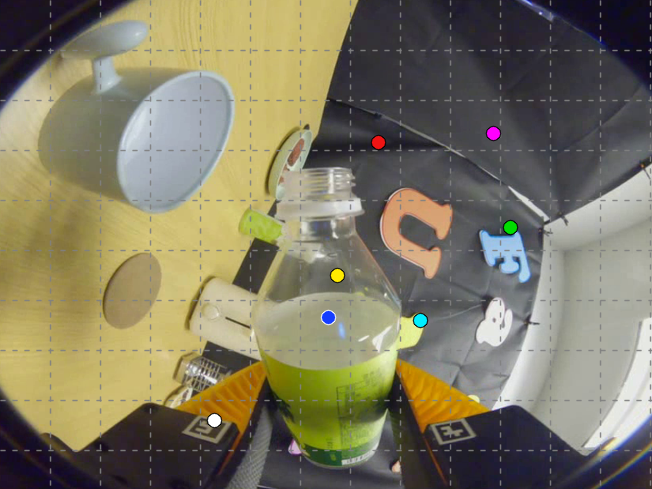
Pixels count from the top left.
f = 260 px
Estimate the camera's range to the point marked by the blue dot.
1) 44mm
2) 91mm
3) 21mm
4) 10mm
2
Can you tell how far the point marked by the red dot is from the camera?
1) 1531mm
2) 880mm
2
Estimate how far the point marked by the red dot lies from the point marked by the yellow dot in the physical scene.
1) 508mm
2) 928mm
2
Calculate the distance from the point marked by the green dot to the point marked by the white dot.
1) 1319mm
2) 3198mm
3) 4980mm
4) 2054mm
1
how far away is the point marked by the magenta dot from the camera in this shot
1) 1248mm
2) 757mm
2
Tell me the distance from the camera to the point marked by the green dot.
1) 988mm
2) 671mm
1
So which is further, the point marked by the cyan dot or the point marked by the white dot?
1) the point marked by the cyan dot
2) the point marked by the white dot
1
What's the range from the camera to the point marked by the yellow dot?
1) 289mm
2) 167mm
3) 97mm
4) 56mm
3
